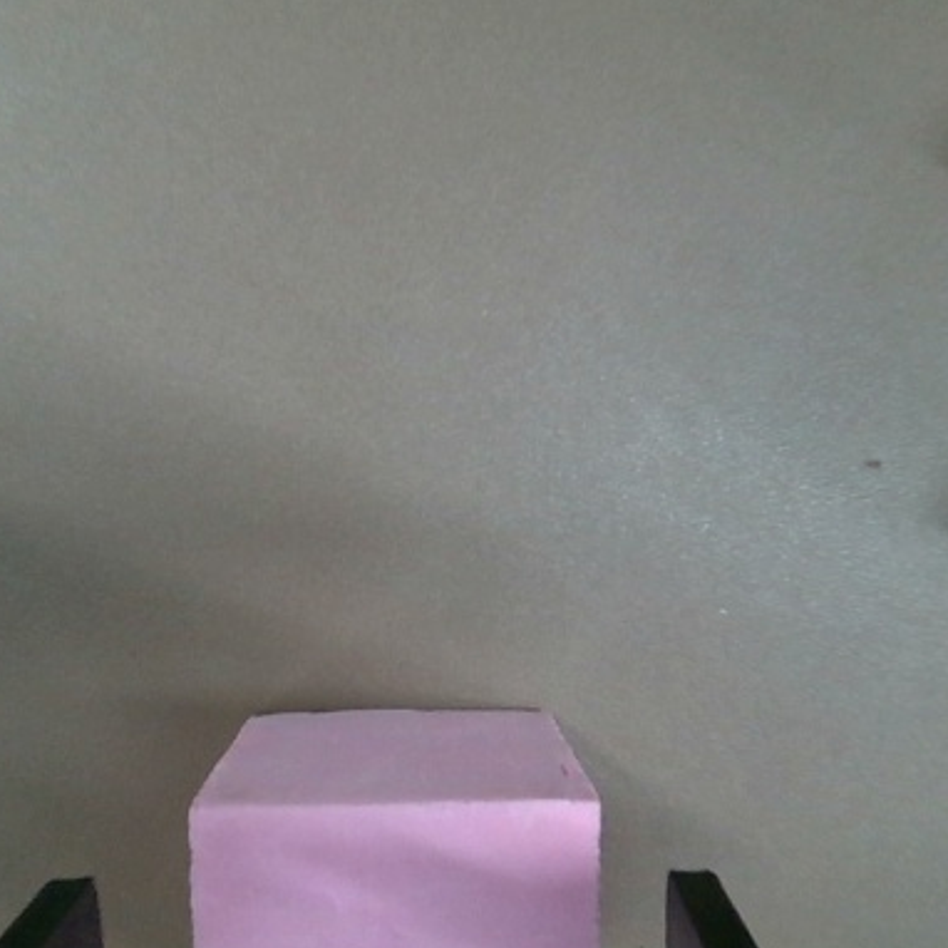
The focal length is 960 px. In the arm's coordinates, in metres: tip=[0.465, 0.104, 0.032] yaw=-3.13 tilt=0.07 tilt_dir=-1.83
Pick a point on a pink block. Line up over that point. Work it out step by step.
Pink block: at (398, 914)
Spot straight below the gripper: (384, 894)
Offset right in the image ≈ 0.003 m
Offset up in the image ≈ 0.006 m, ignoring height (the point only appears below the landing spot because of the viewpoint)
Image right, in the arm's axes = (cos(yaw), sin(yaw)) = (cos(-3.13), sin(-3.13)) = (-1.000, -0.012)
Image up, in the arm's axes = (-sin(yaw), cos(yaw)) = (0.012, -1.000)
Move = offset right · image right + offset up · image up = 0.003 · (-1.000, -0.012) + 0.006 · (0.012, -1.000) = (-0.003, -0.006) m
Goal = tip + move = (0.465, 0.104) + (-0.003, -0.006) = (0.462, 0.098) m
Distance to move = √((-0.003)² + (-0.006)²) = 0.007 m
Already lined up (within 0.02 m)? 0.007 < 0.02, so yes
